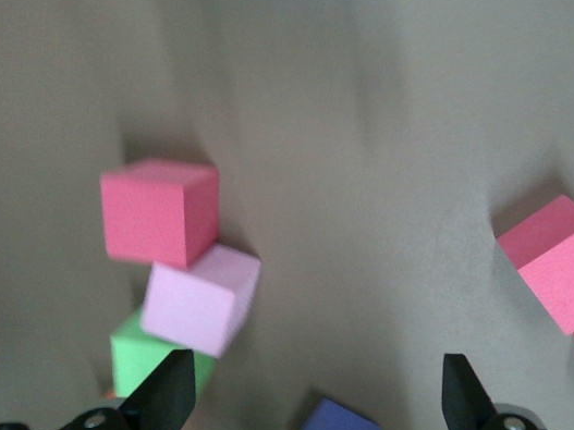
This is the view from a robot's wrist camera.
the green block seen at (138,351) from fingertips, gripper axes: 150 mm to the left / 57 mm down / 154 mm forward
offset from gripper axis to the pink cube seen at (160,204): 116 mm to the left / 58 mm up
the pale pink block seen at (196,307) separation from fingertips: 174 mm
